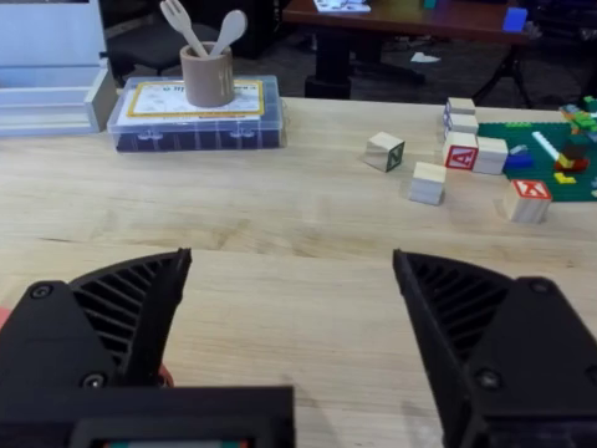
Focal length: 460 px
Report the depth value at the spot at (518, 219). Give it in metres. It's about 0.449m away.
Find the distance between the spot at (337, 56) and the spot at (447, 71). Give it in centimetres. Approximately 157.8cm.
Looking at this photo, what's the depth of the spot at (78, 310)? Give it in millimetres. Somewhere near 130mm.
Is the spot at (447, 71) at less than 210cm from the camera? no
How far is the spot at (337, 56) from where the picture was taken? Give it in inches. Roughly 56.2in from the viewpoint.
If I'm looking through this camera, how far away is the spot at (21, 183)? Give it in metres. It's about 0.472m away.
